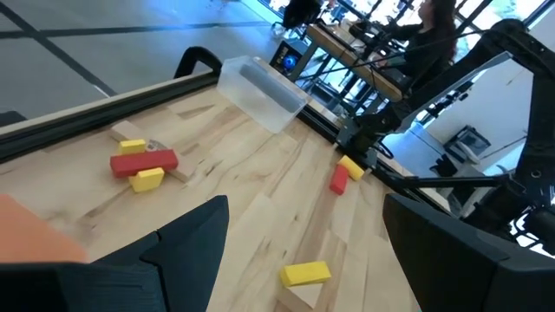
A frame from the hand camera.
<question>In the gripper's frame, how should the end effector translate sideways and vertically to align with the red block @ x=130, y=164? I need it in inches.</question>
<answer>7.5 inches left, 2.6 inches down</answer>
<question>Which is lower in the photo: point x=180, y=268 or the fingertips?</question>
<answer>point x=180, y=268</answer>
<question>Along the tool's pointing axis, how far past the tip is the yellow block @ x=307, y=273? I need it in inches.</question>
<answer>approx. 8.0 inches</answer>
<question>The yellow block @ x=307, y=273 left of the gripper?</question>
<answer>no</answer>
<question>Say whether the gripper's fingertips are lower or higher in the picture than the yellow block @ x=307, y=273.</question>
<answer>higher</answer>
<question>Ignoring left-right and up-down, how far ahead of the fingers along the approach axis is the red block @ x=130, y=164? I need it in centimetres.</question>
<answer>approx. 21.7 centimetres</answer>
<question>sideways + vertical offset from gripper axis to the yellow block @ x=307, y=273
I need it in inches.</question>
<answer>1.0 inches right, 8.5 inches down</answer>
